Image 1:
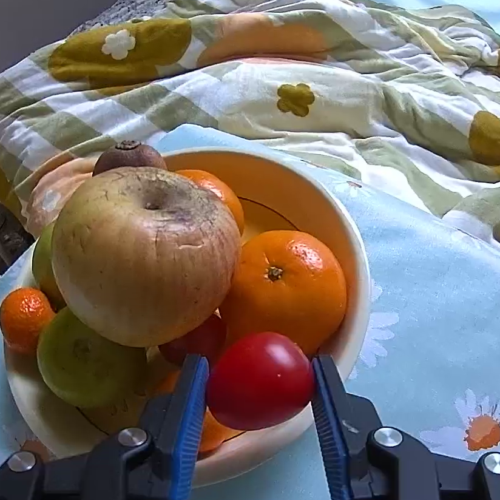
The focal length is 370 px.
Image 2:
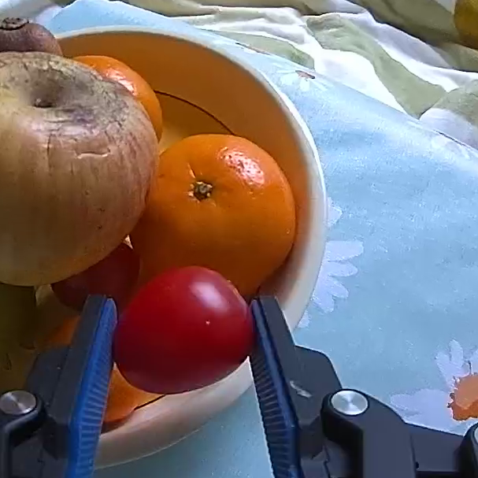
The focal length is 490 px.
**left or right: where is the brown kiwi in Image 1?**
Left

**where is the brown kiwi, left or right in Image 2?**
Left

